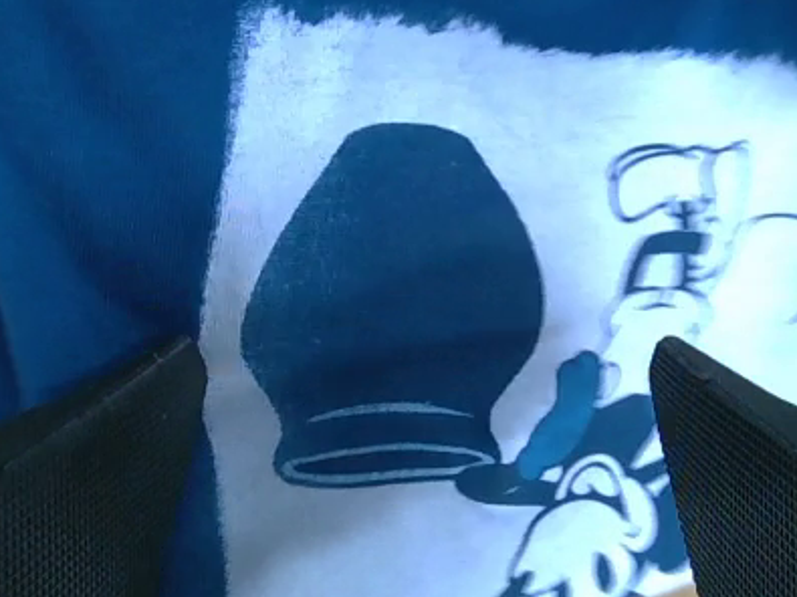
The cloth at column 416, row 85: how far in front of the fingers, along the direction the hand points? (Unit: inches) Answer: 1.7 in.
